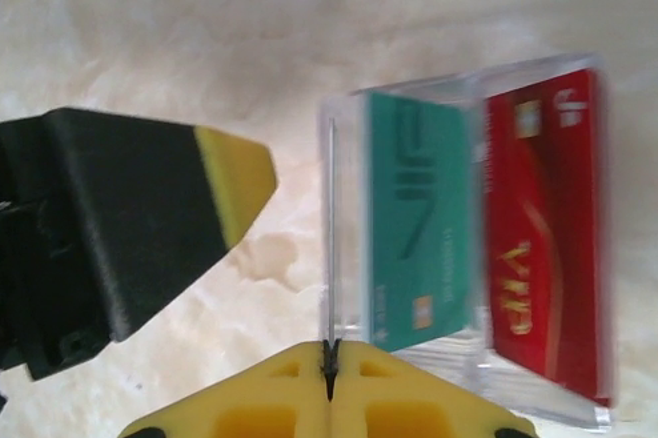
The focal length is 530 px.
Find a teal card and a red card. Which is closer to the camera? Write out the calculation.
Teal card: at (422, 284), depth ≈ 18.5 cm
Red card: at (544, 127), depth ≈ 15.2 cm
Compare the depths: 15.2 < 18.5
Closer to the camera: red card
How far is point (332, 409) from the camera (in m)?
0.068
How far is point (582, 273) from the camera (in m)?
0.138
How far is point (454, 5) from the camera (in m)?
0.226
